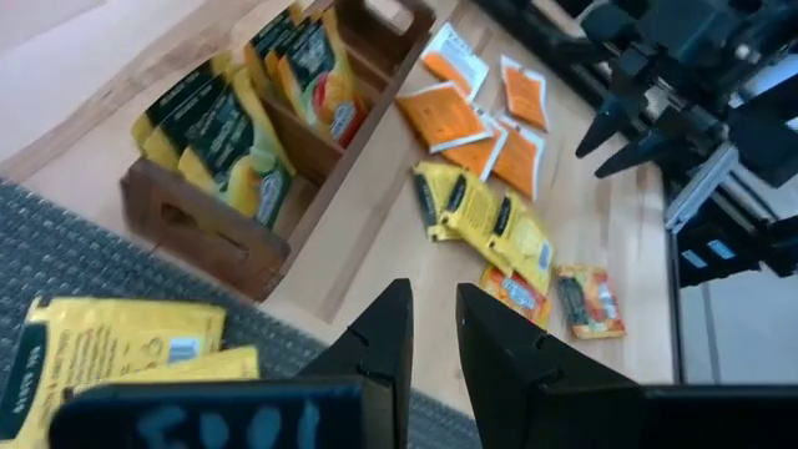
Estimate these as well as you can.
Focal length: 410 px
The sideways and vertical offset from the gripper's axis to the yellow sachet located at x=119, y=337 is 13.7 centimeters left and 5.1 centimeters down.
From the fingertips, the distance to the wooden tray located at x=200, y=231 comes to 12.4 centimeters.
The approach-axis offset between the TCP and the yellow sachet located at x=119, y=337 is 5.4 centimeters.
